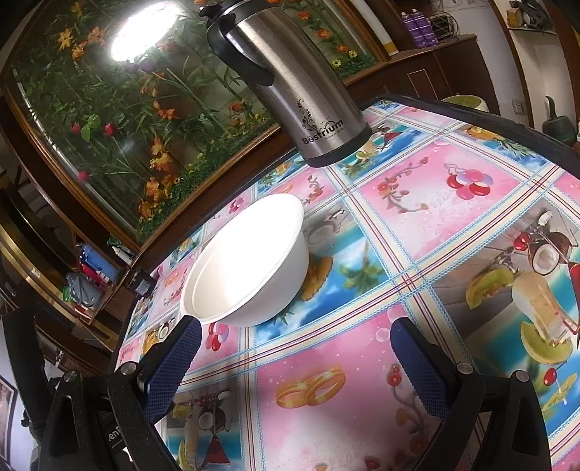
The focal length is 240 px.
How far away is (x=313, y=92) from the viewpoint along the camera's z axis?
27.6 cm

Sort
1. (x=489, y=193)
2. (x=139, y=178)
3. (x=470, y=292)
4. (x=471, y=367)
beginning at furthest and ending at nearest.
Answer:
(x=139, y=178) → (x=489, y=193) → (x=470, y=292) → (x=471, y=367)

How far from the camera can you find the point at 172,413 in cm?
18.0

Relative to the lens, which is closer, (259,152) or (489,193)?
(489,193)

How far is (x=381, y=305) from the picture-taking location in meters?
0.145

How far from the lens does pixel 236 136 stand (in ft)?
3.616

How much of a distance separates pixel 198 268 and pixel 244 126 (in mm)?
1016

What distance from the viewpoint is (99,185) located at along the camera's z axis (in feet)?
3.574

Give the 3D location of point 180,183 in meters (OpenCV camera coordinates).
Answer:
(-0.593, -0.287, 1.177)

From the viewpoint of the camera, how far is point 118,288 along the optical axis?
3.976 feet

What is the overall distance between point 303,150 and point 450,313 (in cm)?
30.3

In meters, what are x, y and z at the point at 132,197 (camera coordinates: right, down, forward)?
(-0.934, -0.241, 1.180)

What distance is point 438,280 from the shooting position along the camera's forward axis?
0.128 meters

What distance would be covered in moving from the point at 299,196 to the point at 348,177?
3.01 inches

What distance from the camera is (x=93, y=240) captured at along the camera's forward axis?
1195 mm

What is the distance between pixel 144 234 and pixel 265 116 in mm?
990

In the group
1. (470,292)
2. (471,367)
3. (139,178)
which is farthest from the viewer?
(139,178)

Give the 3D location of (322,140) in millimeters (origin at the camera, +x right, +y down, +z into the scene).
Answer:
(45, -134, 316)

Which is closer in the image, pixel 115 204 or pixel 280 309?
pixel 280 309

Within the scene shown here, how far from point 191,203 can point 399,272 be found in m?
1.186

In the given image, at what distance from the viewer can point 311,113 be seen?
0.292 metres

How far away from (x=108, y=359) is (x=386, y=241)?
419.6cm
